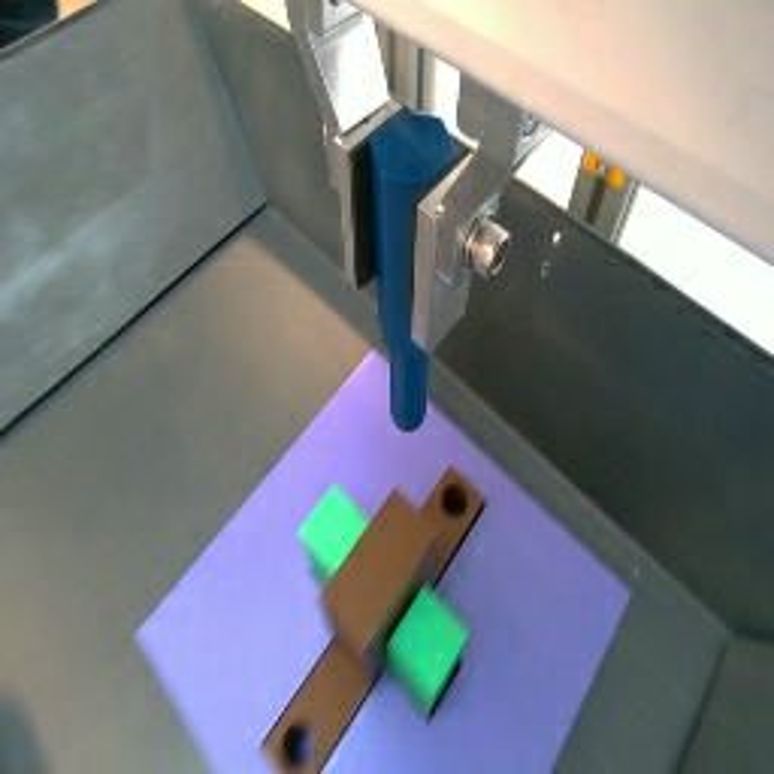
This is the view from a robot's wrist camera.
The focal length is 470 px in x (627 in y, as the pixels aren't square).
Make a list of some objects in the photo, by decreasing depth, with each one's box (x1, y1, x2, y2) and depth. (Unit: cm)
- brown block with holes: [420, 469, 484, 584], 34.2 cm
- purple square board: [136, 354, 629, 774], 30.4 cm
- brown block with holes: [263, 641, 375, 774], 27.6 cm
- green block: [299, 487, 369, 580], 27.5 cm
- green block: [387, 587, 469, 717], 24.2 cm
- brown block with holes: [324, 493, 438, 674], 23.3 cm

